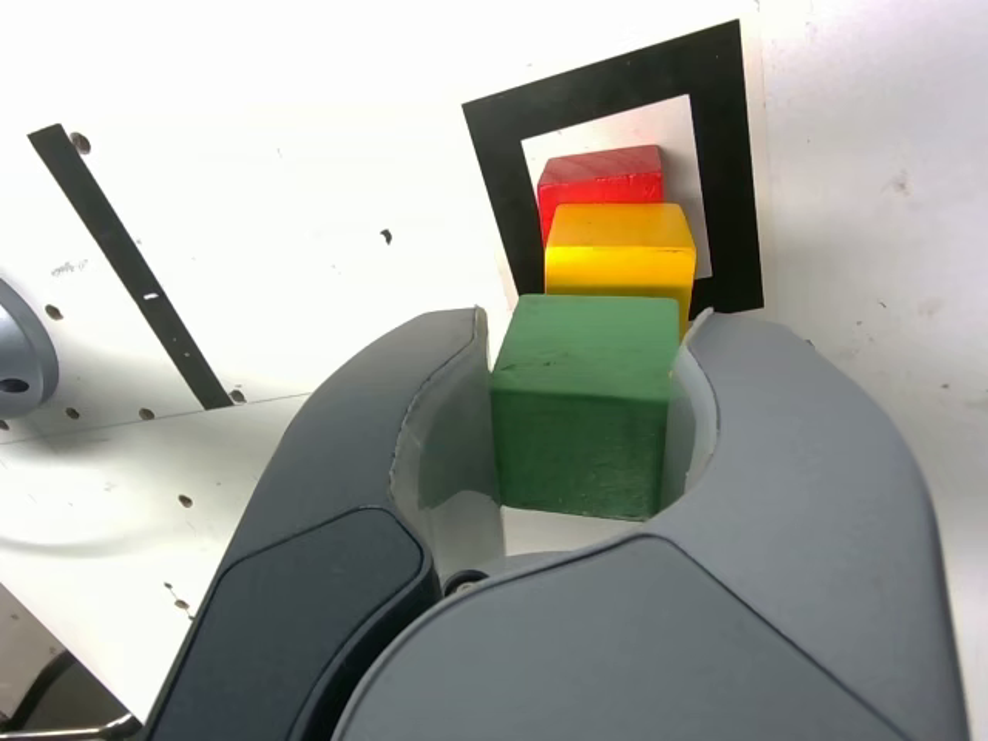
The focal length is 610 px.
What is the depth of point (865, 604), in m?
0.06
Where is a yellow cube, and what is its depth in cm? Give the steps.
Position in the image: (605, 247)
Endpoints: (545, 252), (693, 272)
Size in the image = sqrt((693 - 545)**2 + (272 - 252)**2) = 149 px
Actual size ~ 4.0 cm
Depth = focal length * actual size / size in the image = 610 * 4.0 / 149 = 16.4 cm
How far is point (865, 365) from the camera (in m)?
0.25
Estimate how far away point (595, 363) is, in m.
0.13
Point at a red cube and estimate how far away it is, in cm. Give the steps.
Position in the image: (615, 176)
Endpoints: (539, 202), (661, 185)
Size in the image = sqrt((661 - 539)**2 + (202 - 185)**2) = 123 px
Actual size ~ 3.9 cm
Depth = focal length * actual size / size in the image = 610 * 3.9 / 123 = 19.3 cm
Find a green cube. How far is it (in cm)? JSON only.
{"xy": [581, 385], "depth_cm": 12.1}
